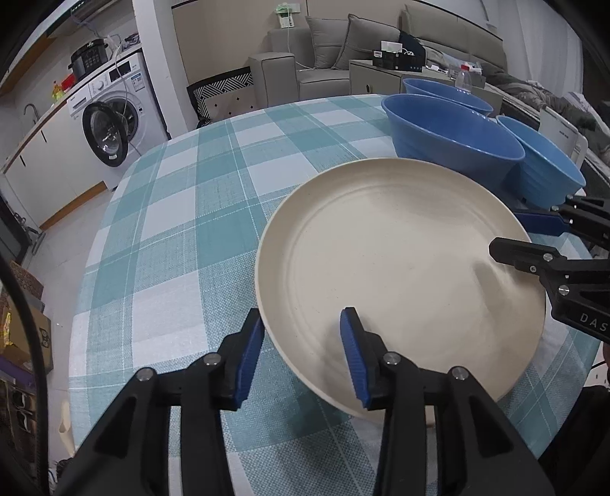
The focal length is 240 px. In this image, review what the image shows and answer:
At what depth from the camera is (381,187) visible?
0.186 metres

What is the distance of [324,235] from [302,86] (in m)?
1.247

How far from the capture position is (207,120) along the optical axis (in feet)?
5.293

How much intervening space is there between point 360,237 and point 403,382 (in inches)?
4.68

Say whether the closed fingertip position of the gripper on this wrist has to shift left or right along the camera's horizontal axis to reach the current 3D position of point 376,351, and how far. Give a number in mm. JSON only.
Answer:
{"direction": "right", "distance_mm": 29}

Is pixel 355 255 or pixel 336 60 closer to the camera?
pixel 355 255

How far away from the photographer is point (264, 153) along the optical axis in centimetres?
30.8

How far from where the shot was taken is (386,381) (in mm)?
68

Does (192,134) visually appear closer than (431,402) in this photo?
No

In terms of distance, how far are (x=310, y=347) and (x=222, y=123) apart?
48.9 centimetres

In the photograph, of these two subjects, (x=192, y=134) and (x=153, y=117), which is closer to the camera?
(x=192, y=134)

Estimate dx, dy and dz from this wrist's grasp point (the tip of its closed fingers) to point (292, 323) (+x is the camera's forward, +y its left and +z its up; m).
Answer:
(-0.005, 0.006, -0.004)

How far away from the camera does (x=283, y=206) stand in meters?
0.155

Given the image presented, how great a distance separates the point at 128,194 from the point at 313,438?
16.16 inches

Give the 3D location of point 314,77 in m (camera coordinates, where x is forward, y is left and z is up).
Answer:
(1.081, -0.063, 1.027)

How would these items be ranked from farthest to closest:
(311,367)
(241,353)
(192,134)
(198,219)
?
(192,134), (198,219), (311,367), (241,353)

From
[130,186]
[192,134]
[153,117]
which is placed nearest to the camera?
[130,186]

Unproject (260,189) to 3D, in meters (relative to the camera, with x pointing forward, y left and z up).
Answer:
(0.253, 0.049, 0.072)

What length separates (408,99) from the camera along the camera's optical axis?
223 millimetres

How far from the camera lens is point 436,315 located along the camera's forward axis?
0.435ft

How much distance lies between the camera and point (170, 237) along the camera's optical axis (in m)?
0.222

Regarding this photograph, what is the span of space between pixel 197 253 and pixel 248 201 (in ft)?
0.260

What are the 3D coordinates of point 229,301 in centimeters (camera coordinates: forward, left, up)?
(17.0, 5.7, -3.7)

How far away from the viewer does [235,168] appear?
0.293 meters

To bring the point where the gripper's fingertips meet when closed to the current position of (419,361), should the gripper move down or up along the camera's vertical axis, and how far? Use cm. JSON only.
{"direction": "down", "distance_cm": 2.9}

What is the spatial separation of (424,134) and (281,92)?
119.8 cm

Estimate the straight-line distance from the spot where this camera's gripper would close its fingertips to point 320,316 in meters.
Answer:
0.012
